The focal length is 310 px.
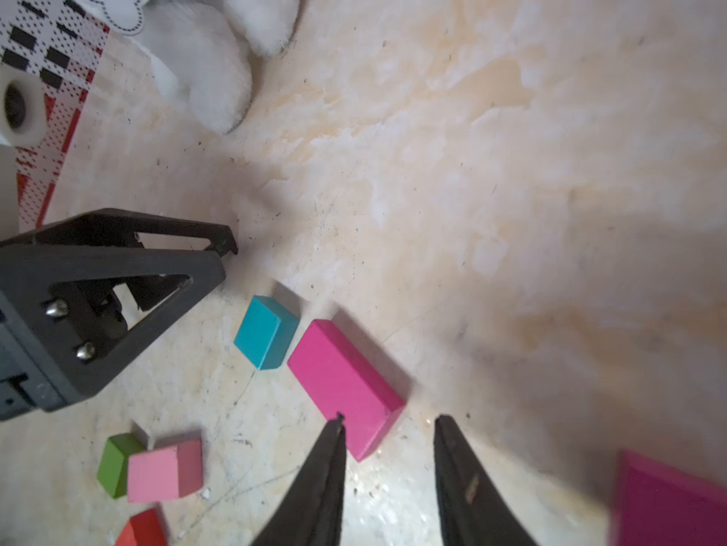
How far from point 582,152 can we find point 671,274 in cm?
5.4

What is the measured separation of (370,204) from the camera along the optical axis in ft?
0.56

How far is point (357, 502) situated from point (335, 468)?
0.09 metres

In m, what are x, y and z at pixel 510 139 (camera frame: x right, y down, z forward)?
(0.068, -0.058, 0.136)

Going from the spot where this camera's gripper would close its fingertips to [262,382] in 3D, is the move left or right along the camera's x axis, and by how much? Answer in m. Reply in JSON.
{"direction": "left", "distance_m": 0.069}

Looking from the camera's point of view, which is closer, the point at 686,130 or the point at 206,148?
the point at 686,130

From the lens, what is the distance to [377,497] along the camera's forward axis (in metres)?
0.14

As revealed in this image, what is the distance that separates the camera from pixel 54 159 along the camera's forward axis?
1.669 feet

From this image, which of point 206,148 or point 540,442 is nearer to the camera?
point 540,442

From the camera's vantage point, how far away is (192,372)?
0.761ft

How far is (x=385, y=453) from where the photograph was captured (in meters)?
0.14

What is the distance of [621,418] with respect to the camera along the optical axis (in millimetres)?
100

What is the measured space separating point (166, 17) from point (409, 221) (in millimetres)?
188

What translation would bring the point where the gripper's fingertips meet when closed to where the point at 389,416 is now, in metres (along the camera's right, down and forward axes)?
(0.004, 0.007, 0.035)

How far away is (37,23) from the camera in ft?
1.50

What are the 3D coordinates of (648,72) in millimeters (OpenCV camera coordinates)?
(112, -74, 111)

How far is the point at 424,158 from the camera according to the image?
15.8 cm

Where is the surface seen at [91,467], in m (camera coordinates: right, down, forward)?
(-0.236, 0.157, 0.285)

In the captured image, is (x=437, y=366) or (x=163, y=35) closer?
(x=437, y=366)

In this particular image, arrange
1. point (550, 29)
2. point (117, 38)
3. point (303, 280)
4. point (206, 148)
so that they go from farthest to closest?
1. point (117, 38)
2. point (206, 148)
3. point (303, 280)
4. point (550, 29)

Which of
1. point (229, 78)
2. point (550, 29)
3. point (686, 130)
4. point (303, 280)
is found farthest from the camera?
point (229, 78)

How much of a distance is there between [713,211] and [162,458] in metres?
0.30

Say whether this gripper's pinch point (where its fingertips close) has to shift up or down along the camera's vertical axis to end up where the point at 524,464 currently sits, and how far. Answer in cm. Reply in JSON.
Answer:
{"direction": "down", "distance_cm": 1.9}

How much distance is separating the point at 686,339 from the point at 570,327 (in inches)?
1.31

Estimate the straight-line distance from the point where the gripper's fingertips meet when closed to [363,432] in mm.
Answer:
43

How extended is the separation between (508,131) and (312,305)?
0.13 m

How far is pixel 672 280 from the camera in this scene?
9.8cm
